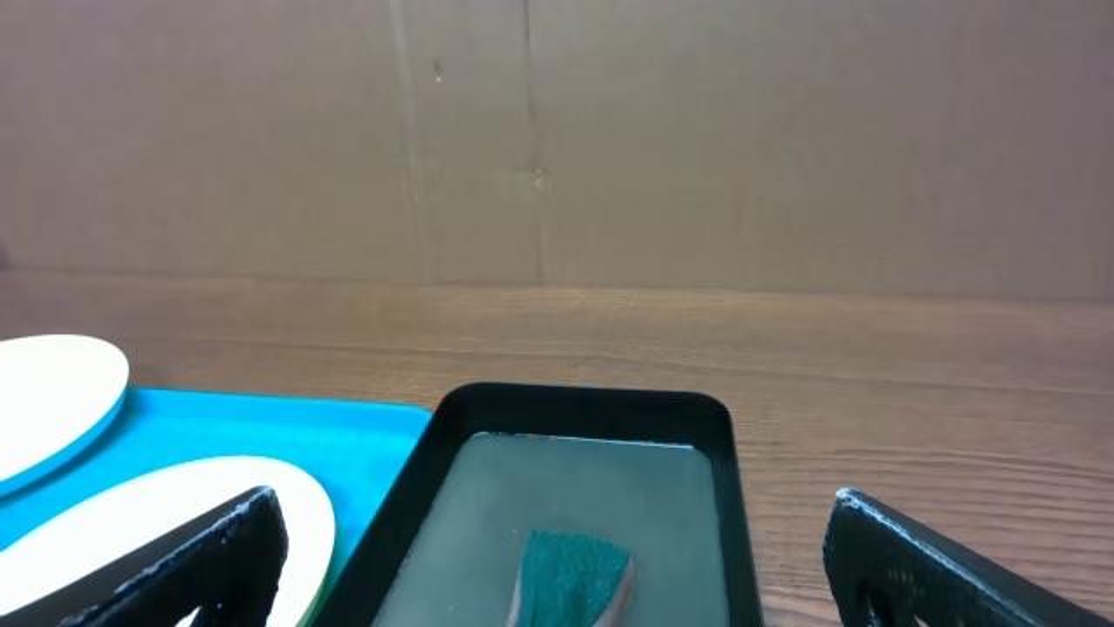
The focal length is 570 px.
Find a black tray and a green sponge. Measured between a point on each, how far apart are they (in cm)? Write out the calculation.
Black tray: pixel (484, 408), depth: about 39.2 cm
Green sponge: pixel (575, 584), depth: about 25.9 cm
Offset in the image plane: about 8.2 cm
Depth offset = 39.2 - 25.9 = 13.3 cm
Straight-line distance = sqrt(offset in the image plane^2 + depth offset^2) = sqrt(8.2^2 + 13.3^2) = 15.6 cm
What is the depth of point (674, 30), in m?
0.522
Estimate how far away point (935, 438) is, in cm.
37.7
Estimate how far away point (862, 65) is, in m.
0.503
